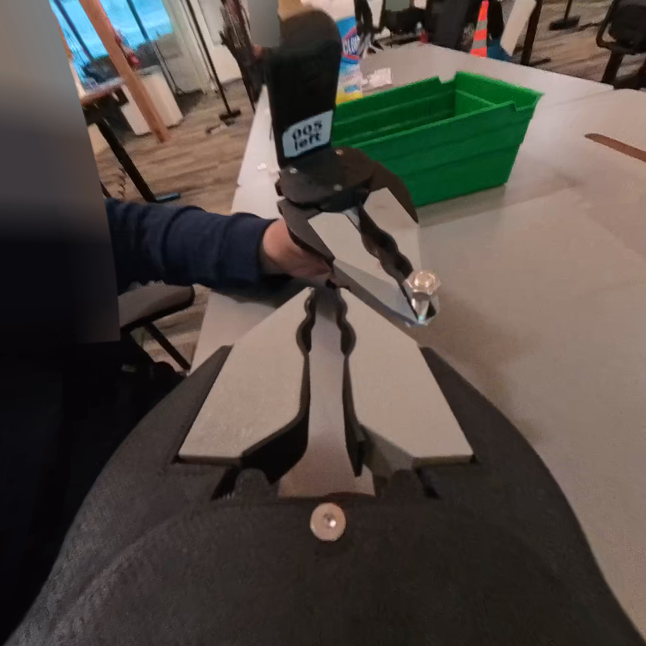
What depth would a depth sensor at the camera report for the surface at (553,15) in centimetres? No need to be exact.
About 441cm
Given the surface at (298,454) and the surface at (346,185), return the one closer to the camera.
The surface at (298,454)
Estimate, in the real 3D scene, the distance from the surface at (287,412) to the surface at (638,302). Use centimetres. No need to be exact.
About 32cm
